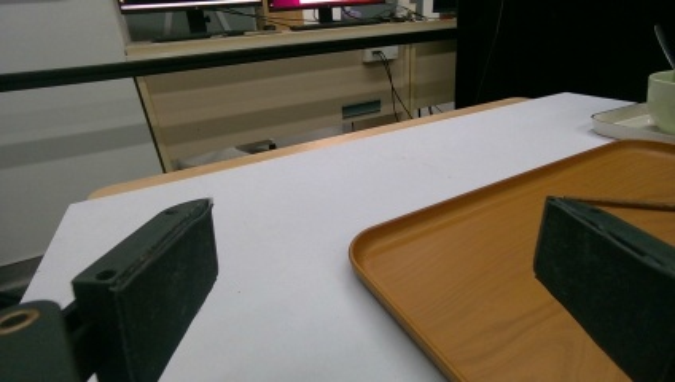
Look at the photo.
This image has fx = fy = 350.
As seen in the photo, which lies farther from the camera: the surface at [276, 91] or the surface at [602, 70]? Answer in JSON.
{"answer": "surface at [276, 91]"}
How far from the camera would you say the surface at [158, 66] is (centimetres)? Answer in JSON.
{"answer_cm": 94.3}
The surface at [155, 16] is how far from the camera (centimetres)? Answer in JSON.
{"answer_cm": 163.6}
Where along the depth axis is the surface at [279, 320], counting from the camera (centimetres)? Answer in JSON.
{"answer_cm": 20.1}
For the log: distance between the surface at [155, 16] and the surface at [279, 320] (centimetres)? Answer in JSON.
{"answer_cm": 189.4}
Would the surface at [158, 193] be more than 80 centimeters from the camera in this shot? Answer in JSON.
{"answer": false}
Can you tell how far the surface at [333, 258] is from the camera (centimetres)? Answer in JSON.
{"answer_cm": 24.8}
